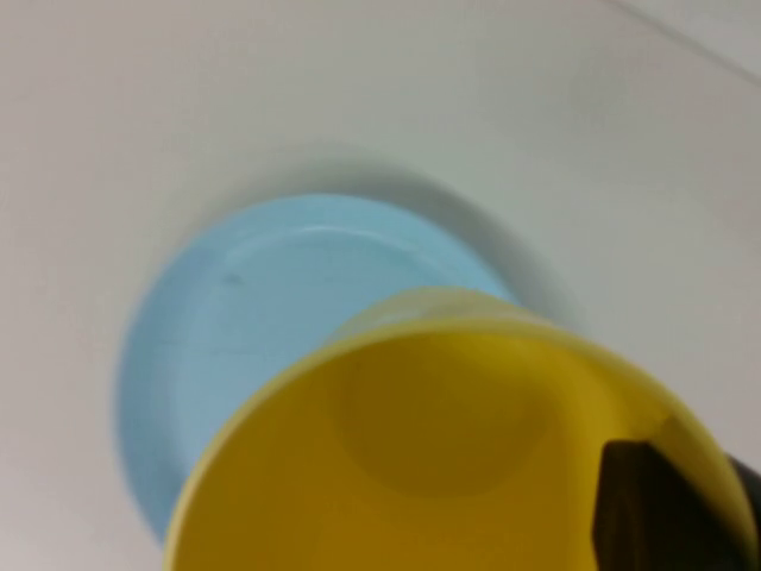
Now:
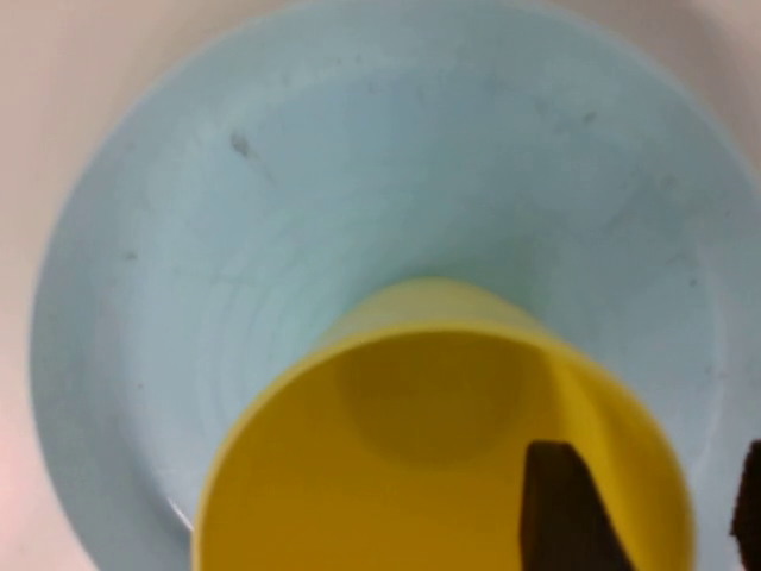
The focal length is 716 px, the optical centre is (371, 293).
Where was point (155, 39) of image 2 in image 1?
[192, 223]
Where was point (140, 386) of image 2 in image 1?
[174, 420]
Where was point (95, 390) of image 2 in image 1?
[146, 424]
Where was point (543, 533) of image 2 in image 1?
on the gripper
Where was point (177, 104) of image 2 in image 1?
[203, 253]
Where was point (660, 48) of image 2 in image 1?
[458, 212]
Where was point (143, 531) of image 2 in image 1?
[170, 517]
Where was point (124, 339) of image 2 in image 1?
[165, 390]
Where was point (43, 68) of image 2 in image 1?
[131, 240]
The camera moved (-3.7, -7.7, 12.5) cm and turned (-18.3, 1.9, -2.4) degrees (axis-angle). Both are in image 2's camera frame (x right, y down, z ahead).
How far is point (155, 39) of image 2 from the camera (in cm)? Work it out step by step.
Same point in image 1: (192, 223)
Lens distortion: small
With the camera's turn undone = (192, 223) rotated by (18.3, -1.9, 2.4) degrees = (157, -35)
Shift in y = -35 - 39 = -74 px
Pixels from centre = -35 - 293 = -328 px
Depth = (focal length × move down - pixels from centre × move ahead) / shift = (716 × (-7.7) - (-328) × 12.5) / (-74) = (-5513.2 - (-4100)) / (-74) = -1413.2 / (-74) = 19.1 cm
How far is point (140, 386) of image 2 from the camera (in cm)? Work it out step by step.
Same point in image 1: (174, 420)
Lens distortion: small
With the camera's turn undone = (174, 420) rotated by (18.3, -1.9, 2.4) degrees = (148, 180)
Shift in y = 180 - 386 = -206 px
Pixels from centre = 180 - 293 = -113 px
Depth = (focal length × move down - pixels from centre × move ahead) / shift = (716 × (-7.7) - (-113) × 12.5) / (-206) = (-5513.2 - (-1412.5)) / (-206) = -4100.7 / (-206) = 19.9 cm
